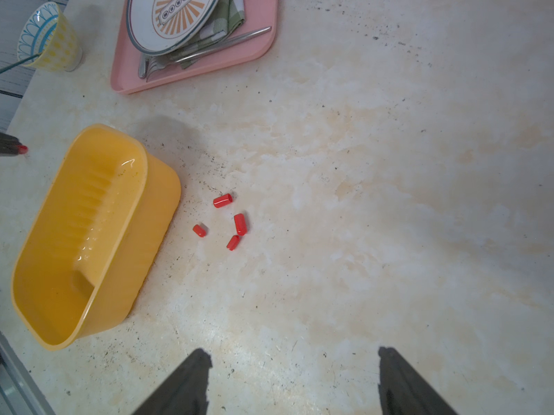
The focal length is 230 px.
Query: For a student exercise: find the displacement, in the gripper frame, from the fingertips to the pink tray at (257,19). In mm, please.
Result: 57 left; 174 up; 343 forward
